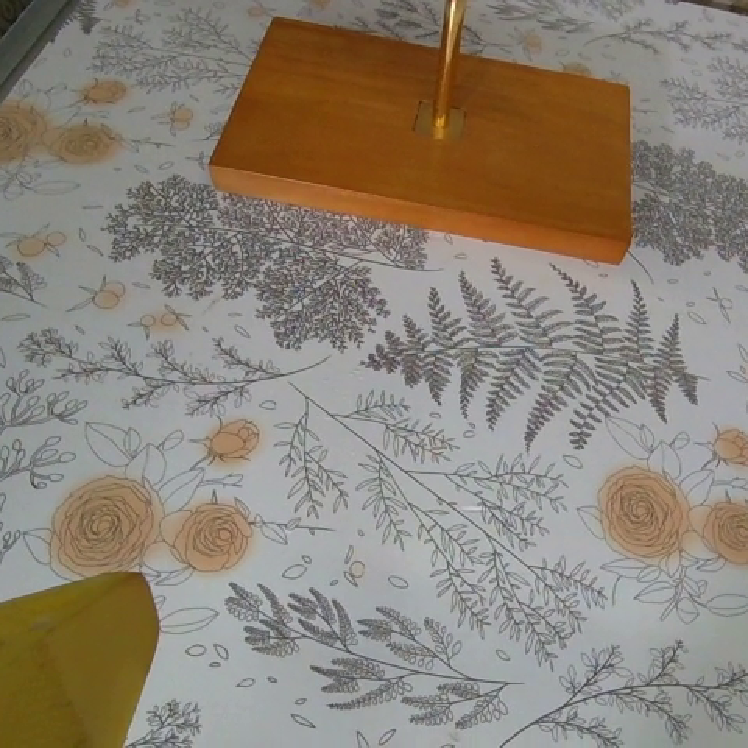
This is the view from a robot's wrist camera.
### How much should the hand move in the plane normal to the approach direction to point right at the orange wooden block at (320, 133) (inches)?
You'd move 2.6in to the left and 1.9in up.

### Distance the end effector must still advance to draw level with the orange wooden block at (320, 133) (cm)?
26.5cm forward.

